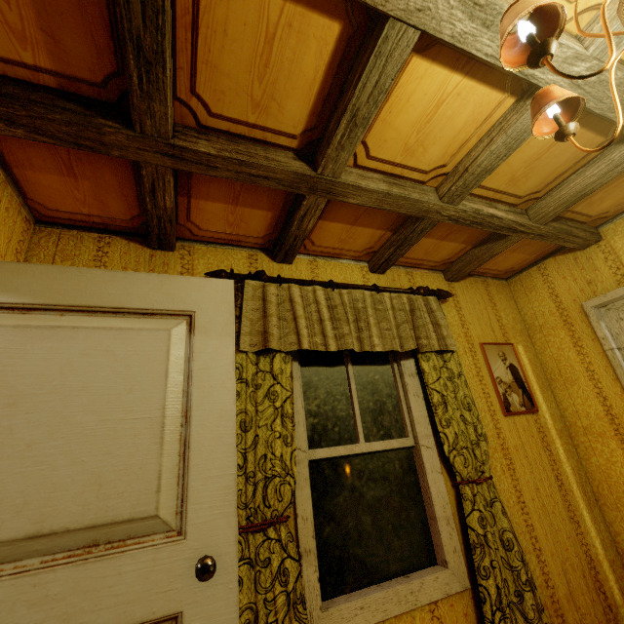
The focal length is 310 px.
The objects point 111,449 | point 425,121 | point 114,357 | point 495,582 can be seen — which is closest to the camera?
point 111,449

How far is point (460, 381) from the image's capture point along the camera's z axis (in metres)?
2.39

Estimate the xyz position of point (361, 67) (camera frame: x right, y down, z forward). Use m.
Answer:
(0.20, -0.97, 1.24)

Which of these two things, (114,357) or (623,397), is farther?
(623,397)

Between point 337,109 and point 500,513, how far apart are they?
8.59ft

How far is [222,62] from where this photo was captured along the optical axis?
125 centimetres

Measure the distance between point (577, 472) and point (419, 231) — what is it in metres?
2.45

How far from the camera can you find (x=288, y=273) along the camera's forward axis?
240 centimetres

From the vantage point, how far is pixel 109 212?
6.23 ft

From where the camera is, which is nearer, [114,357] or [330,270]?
[114,357]

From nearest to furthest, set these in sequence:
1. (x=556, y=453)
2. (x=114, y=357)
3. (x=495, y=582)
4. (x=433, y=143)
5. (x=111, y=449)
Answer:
(x=111, y=449), (x=114, y=357), (x=433, y=143), (x=495, y=582), (x=556, y=453)

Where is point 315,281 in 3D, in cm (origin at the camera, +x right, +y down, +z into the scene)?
(3, -23, 229)

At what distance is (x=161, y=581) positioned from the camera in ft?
2.65

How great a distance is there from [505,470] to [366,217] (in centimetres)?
217

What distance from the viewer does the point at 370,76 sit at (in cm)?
125

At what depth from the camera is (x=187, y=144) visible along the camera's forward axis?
1430 mm

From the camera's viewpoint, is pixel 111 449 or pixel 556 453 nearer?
pixel 111 449

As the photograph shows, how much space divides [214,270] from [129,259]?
1.79 feet

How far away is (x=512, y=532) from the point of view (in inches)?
80.5

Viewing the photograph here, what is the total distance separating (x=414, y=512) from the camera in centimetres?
209

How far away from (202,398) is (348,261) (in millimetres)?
1924

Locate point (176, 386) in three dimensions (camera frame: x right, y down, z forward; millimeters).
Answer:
(-443, 244, 1022)

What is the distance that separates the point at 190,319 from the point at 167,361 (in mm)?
174
